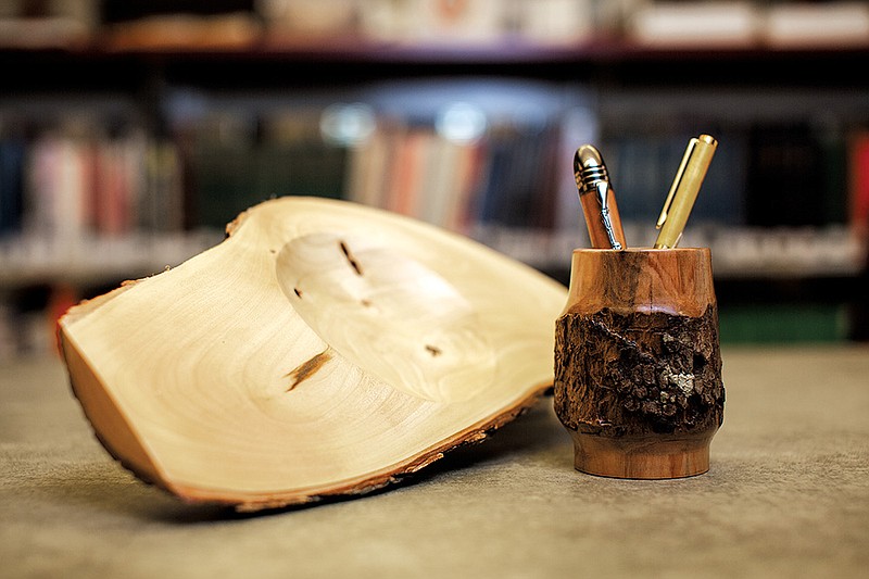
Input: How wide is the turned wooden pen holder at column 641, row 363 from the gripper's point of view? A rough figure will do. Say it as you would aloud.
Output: Seven centimetres
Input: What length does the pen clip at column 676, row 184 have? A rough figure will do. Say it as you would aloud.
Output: Five centimetres
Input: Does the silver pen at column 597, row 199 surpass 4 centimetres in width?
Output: Nope
